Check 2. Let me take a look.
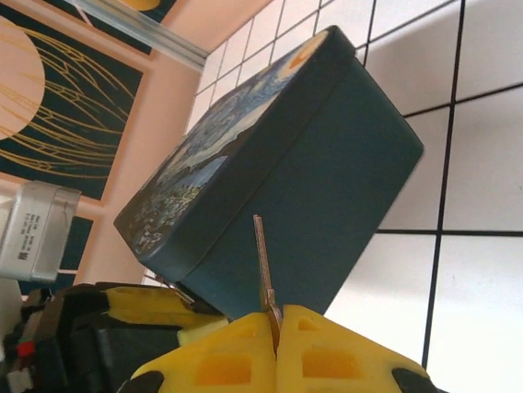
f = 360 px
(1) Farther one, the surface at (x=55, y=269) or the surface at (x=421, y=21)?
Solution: The surface at (x=421, y=21).
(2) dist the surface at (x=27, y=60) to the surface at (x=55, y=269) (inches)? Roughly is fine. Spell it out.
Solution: Twenty-eight inches.
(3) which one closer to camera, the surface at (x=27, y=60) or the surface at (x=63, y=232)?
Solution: The surface at (x=63, y=232).
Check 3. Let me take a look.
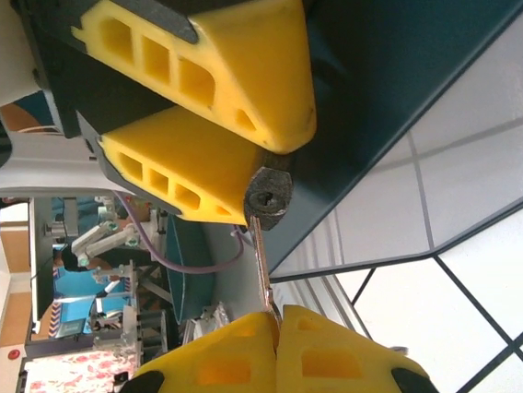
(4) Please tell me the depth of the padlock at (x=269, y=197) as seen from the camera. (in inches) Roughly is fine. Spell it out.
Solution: Four inches.
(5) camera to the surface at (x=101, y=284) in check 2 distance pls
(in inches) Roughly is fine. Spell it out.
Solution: Nine inches.
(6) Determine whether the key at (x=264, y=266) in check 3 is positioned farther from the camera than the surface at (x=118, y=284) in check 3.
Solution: No.
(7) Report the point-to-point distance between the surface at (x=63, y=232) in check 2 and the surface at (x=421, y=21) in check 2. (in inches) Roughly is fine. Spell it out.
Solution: Thirteen inches.
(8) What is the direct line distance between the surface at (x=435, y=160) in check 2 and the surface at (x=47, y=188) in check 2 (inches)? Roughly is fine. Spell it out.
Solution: Ten inches.
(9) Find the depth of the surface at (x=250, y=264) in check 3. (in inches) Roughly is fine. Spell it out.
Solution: Twenty-one inches.
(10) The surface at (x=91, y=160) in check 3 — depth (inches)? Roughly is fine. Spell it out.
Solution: Sixteen inches.
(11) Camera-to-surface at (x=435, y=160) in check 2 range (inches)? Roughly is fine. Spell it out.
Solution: Eleven inches.
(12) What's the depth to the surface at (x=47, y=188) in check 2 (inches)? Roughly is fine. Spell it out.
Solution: Six inches.
